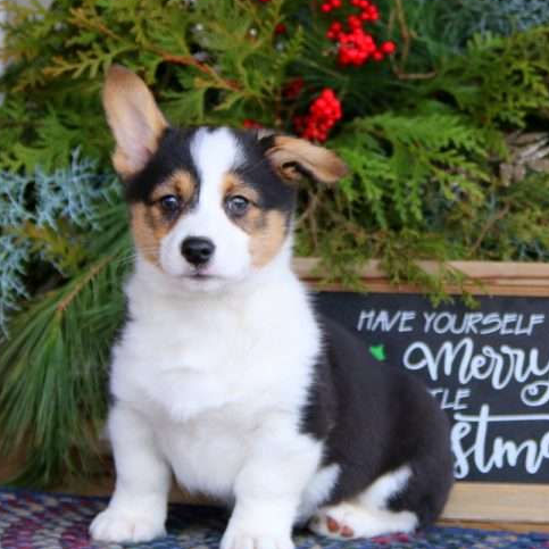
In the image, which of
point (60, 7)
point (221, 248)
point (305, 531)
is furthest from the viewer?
point (60, 7)

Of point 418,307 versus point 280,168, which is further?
point 418,307

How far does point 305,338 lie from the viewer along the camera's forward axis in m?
2.14

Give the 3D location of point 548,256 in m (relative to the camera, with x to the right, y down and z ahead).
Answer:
(0.65, -0.04, 2.68)

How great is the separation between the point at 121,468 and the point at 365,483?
19.6 inches

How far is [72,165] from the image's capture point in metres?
2.64

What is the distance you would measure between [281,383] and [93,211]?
800 mm

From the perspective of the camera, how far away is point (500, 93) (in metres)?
2.63

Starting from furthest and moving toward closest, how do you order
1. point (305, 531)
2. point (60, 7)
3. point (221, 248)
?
1. point (60, 7)
2. point (305, 531)
3. point (221, 248)

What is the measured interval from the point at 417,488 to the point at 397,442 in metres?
0.10

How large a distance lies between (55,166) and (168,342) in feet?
2.44

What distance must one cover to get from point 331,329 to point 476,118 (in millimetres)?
731

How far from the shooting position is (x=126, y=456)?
6.88 ft

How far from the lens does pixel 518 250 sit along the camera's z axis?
2680mm

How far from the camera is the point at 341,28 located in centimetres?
260

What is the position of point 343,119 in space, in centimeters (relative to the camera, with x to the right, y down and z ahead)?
(17, -39, 281)

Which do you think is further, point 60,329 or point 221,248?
point 60,329

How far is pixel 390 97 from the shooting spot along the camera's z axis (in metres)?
2.78

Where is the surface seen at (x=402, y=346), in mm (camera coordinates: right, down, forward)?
(289, 161, 2516)

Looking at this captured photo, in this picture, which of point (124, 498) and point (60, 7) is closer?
point (124, 498)

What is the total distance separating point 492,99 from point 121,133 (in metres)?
0.99

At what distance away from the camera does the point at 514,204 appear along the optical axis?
8.79 ft

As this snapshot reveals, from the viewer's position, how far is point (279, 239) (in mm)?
2099
